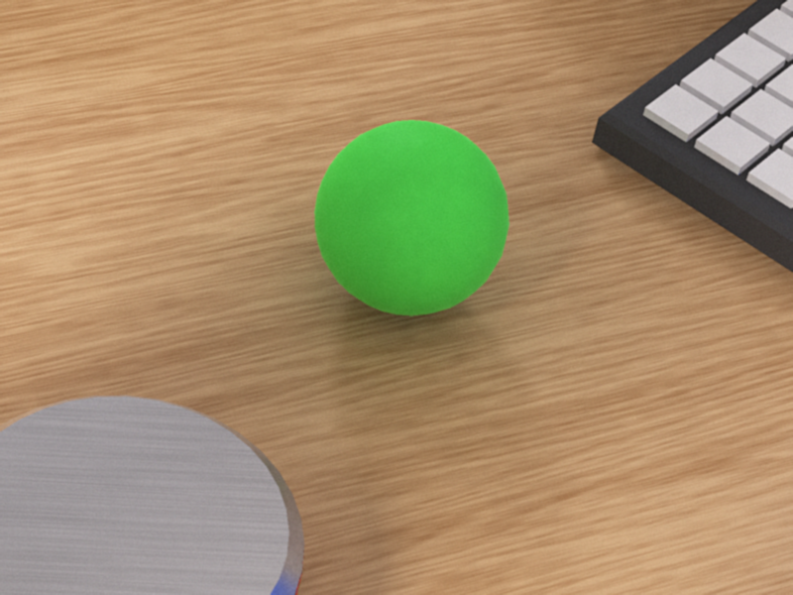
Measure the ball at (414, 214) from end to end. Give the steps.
True span ≈ 5.2 cm
Endpoints: (343, 286), (480, 149)
Apparent span = √((480 − 343)² + (286 − 149)²) = 194 px
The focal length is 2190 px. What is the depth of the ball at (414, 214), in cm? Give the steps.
Distance from the camera = focal length × true span ÷ apparent span = 2190 × 5.2 ÷ 194 = 58.7 cm
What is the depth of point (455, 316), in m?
0.61
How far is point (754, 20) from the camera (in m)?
0.70
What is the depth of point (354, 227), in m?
0.57
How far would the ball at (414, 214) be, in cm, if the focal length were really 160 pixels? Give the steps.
Distance from the camera = focal length × true span ÷ apparent span = 160 × 5.2 ÷ 194 = 4.3 cm
